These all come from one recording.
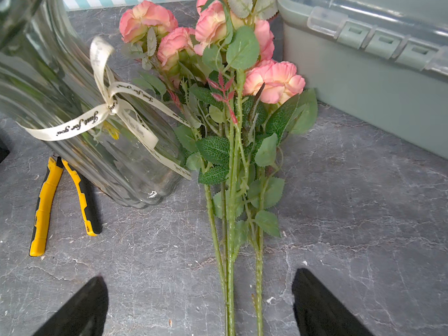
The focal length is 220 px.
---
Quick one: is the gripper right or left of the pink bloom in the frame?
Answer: right
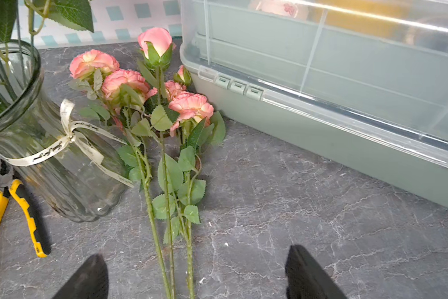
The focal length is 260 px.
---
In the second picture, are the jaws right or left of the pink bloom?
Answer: right
